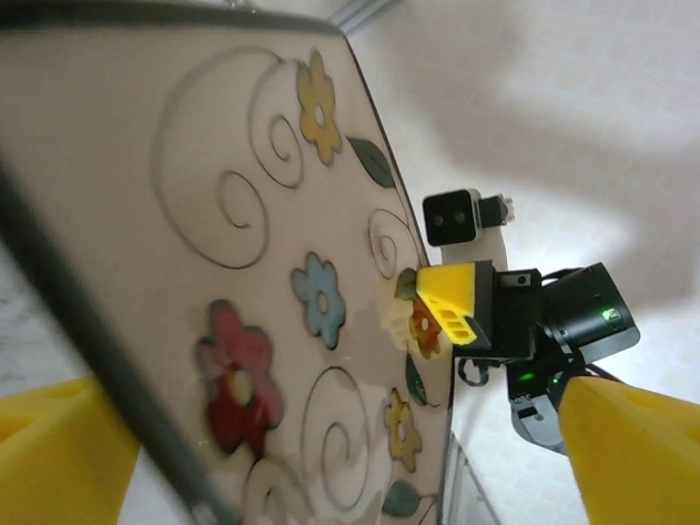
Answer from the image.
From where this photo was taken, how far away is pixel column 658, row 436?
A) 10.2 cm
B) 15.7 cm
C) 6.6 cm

C

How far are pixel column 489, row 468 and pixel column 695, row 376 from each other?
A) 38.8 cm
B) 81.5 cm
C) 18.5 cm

A

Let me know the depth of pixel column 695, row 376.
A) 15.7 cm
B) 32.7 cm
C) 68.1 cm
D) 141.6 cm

C

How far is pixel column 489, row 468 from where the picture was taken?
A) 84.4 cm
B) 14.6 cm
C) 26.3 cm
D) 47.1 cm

A

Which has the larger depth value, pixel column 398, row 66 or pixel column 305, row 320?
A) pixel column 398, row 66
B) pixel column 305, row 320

A

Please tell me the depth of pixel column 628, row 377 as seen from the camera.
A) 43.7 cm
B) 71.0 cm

B

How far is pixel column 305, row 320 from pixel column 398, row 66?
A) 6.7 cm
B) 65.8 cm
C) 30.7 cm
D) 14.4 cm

B

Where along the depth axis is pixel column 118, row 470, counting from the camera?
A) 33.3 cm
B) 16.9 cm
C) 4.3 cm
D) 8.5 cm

D

